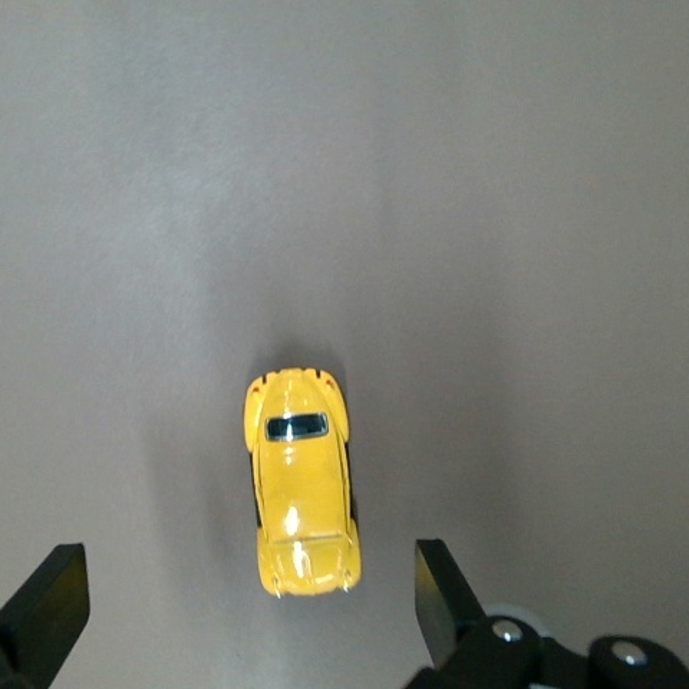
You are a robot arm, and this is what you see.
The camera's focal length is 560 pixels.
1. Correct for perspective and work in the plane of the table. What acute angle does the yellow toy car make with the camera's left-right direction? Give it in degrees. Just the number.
85
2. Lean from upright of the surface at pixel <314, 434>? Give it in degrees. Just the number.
66
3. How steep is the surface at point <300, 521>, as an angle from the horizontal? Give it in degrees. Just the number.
8
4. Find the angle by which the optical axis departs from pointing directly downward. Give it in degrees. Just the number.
9
